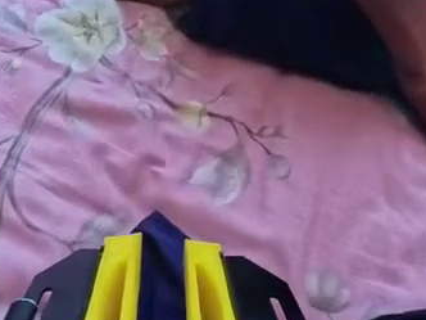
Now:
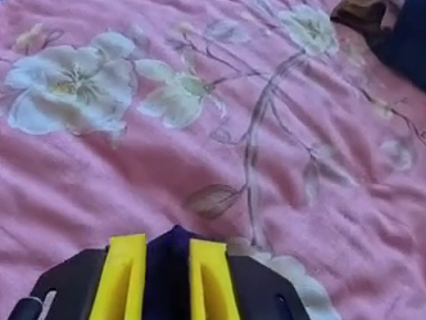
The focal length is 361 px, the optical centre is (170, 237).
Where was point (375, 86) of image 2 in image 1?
[182, 82]
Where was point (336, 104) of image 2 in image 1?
[114, 144]
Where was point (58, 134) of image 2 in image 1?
out of view
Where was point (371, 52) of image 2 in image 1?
[175, 30]
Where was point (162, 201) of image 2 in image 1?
out of view
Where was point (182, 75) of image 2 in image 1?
out of view
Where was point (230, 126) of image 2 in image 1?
out of view
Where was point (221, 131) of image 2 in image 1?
out of view
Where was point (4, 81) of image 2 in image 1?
out of view
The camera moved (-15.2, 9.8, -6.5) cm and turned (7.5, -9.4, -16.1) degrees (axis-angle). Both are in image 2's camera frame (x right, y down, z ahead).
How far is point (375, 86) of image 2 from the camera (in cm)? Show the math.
Match in image 1: (182, 82)
Lens distortion: too large to triangulate
Depth ~ 35.9 cm
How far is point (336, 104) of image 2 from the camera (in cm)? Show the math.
Match in image 1: (114, 144)
Lens distortion: too large to triangulate
Depth ~ 33.1 cm
